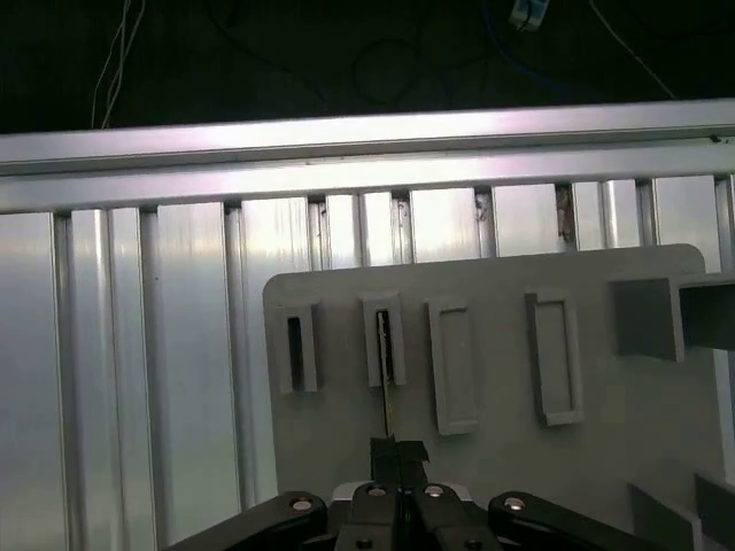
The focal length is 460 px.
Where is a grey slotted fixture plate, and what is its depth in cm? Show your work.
Pixel: (565, 448)
Edge pixels: (273, 414), (714, 382)
Size in the image = sqrt((714 - 273)^2 + (414 - 382)^2) = 442 px
True size ≈ 20.6 cm
Distance from the camera = focal length * true size / size in the image = 460 * 20.6 / 442 = 21.4 cm
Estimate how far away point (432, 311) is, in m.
0.198
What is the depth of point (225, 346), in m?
0.213
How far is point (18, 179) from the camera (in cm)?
21.4
